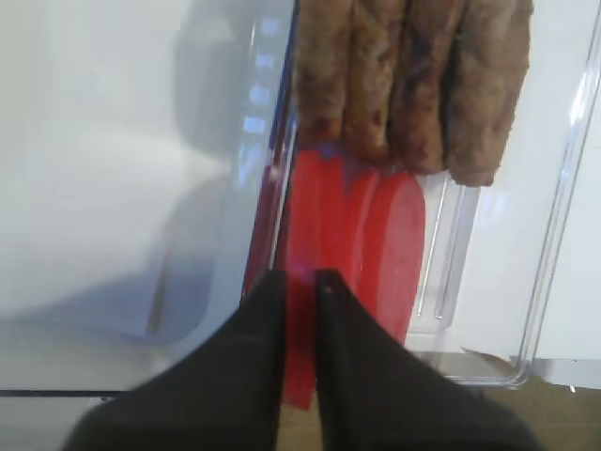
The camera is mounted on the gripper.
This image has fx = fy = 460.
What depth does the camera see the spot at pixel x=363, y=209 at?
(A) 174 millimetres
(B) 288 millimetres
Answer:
A
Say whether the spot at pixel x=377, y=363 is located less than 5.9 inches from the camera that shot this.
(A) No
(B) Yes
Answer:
B
